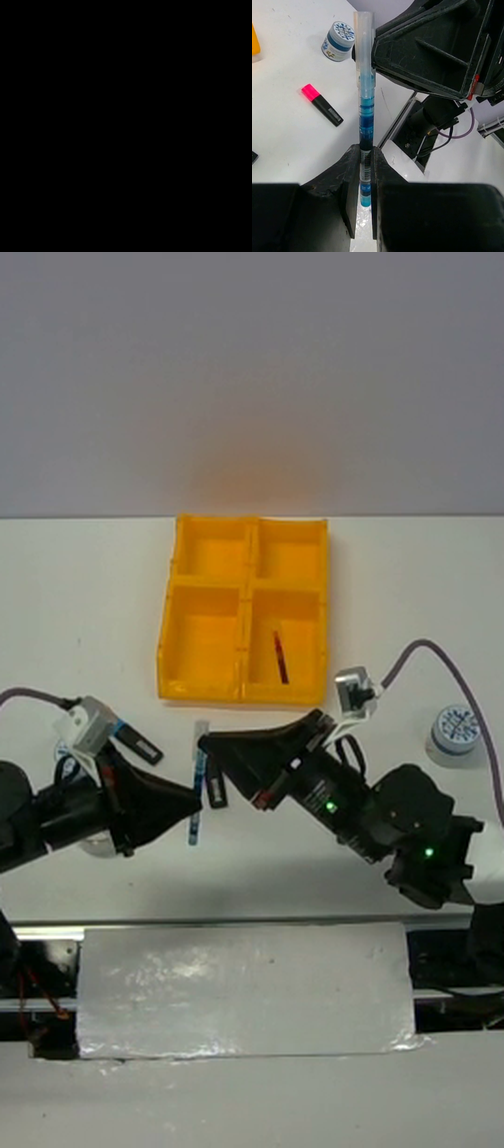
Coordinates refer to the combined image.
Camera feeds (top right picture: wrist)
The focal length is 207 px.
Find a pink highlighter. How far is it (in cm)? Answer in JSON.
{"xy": [322, 104], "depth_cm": 42.2}
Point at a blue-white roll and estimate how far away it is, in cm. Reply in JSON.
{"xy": [338, 41], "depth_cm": 47.2}
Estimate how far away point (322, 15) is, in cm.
58.1
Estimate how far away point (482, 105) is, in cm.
74.7
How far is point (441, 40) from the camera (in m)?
0.14
